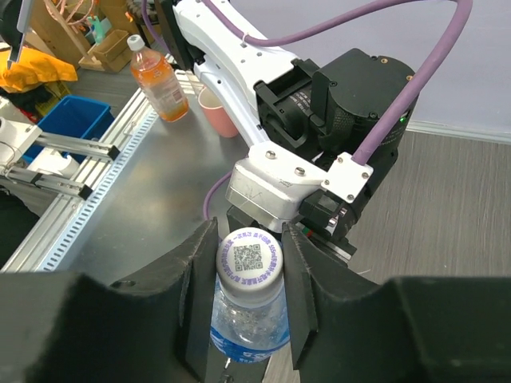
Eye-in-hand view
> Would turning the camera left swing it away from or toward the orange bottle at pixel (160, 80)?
Toward.
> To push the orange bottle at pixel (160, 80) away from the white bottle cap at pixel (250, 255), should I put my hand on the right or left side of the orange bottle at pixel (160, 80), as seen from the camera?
Right.
